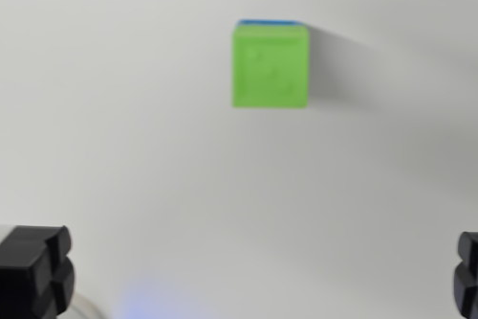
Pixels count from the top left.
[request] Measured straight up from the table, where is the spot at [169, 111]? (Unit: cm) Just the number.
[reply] 0.0
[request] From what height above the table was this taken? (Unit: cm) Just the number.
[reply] 43.7
